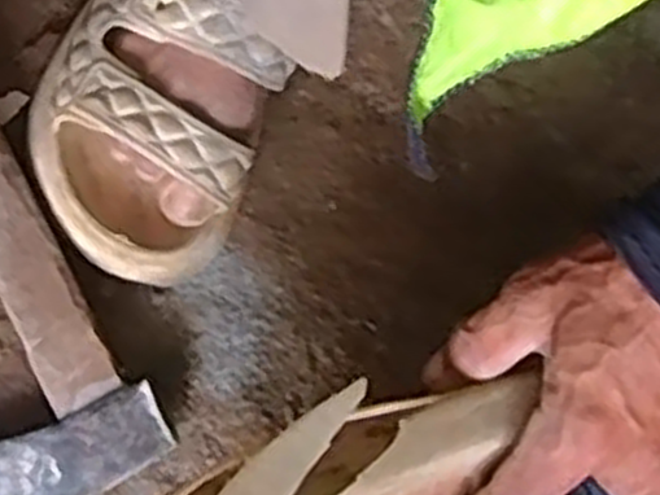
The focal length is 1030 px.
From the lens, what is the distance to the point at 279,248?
0.52 meters

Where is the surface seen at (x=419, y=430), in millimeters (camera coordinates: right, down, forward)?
(30, 66, 405)

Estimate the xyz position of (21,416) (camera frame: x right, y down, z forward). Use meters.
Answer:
(-0.144, 0.079, 0.472)

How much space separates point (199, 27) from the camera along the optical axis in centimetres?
46.9

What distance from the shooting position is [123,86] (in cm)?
46.8

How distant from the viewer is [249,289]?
0.51 metres

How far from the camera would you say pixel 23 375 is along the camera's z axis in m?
0.47

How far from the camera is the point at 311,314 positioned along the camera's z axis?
1.704 feet

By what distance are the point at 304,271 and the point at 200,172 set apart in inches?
3.25

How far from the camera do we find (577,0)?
25.5 centimetres

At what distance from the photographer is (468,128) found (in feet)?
1.89

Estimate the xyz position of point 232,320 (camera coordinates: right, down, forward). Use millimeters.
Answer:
(-49, 35, 507)

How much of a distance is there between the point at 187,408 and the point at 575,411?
186 mm

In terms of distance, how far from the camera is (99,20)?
481 mm
